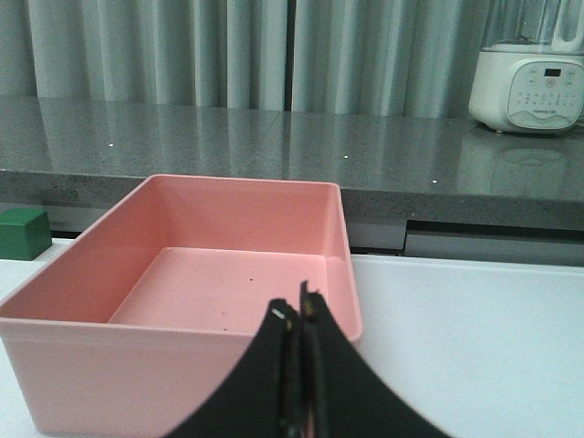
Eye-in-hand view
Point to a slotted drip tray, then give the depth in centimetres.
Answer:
no slotted drip tray in this image
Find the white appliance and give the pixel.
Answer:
(528,82)
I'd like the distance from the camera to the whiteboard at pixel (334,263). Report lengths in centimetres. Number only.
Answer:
not in this picture
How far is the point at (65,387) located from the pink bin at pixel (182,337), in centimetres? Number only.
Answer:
9.6
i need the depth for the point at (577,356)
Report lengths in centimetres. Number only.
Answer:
43.2
